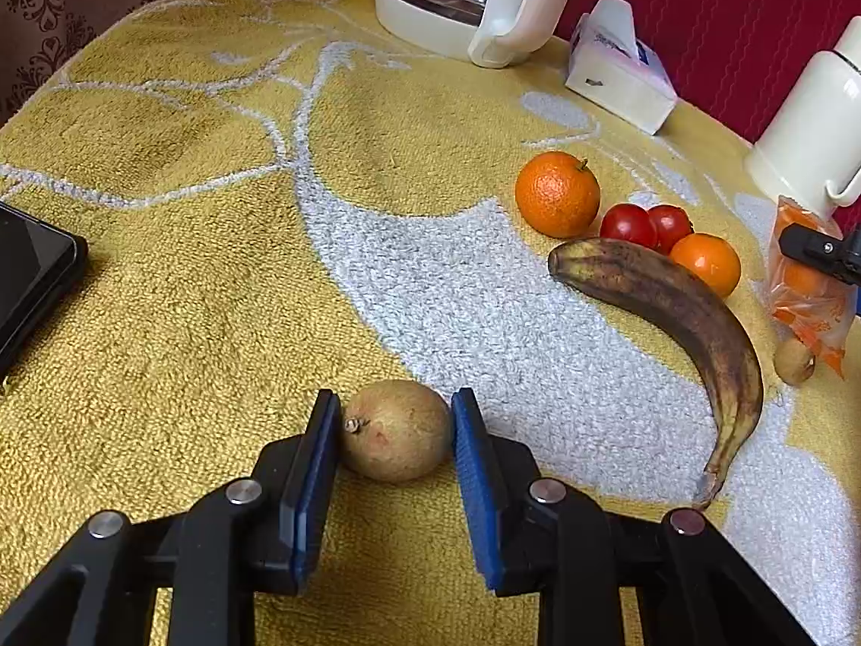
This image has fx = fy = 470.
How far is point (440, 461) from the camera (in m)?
0.114
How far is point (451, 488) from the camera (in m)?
0.120
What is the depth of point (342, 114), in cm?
21.5
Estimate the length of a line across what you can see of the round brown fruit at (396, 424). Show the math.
Actual span ≈ 2.7 cm
Endpoints: (396, 379), (396, 485)
Span in the image = 485 - 379 = 106 px
